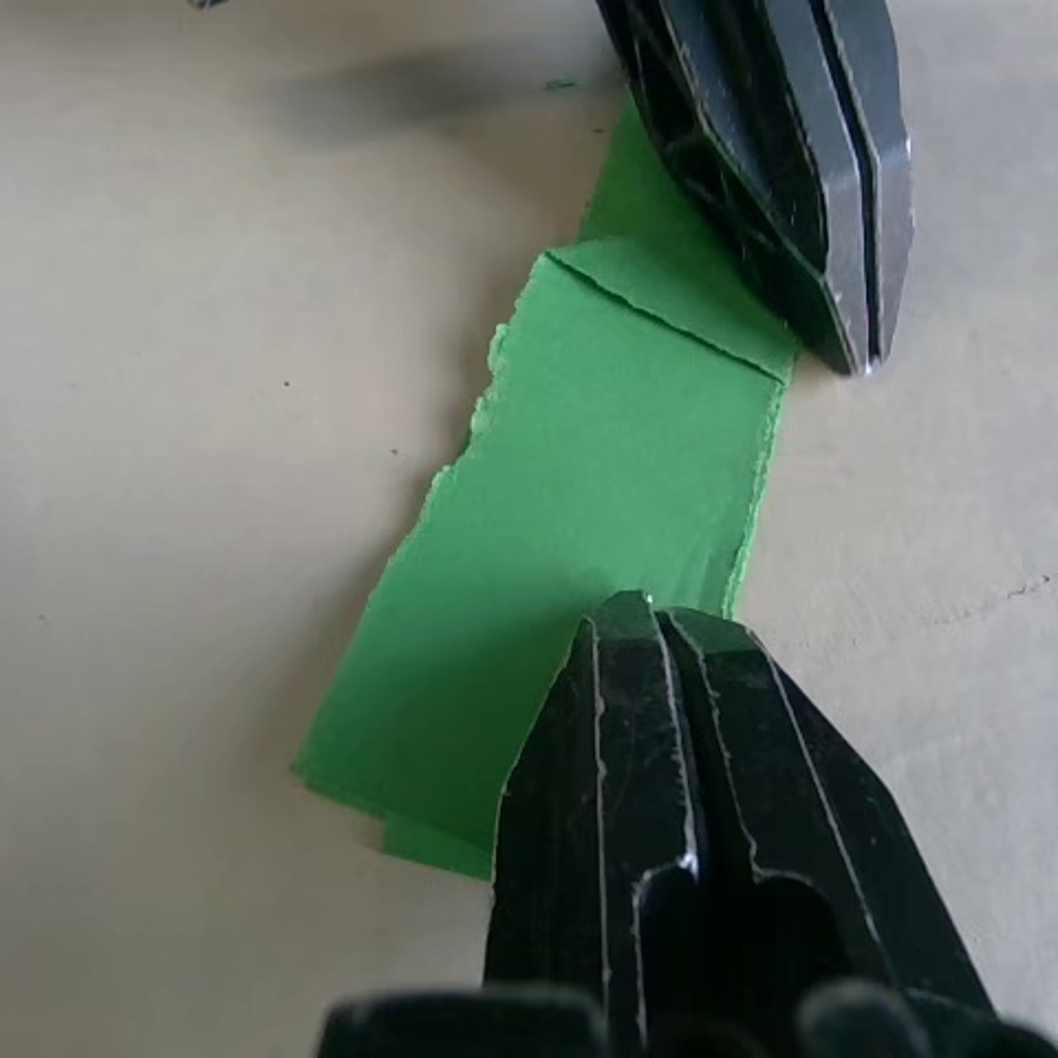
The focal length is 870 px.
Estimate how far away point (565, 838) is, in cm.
6.1
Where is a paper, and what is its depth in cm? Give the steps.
Location: (558, 554)
Opposite edges: (461, 454), (740, 587)
Size in pixels = √((740 − 461)² + (587 − 454)²) = 309 px
True size ≈ 4.0 cm
Depth = focal length × true size / size in pixels = 870 × 4.0 / 309 = 11.3 cm
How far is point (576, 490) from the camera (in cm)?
11.4
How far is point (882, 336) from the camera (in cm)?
12.2
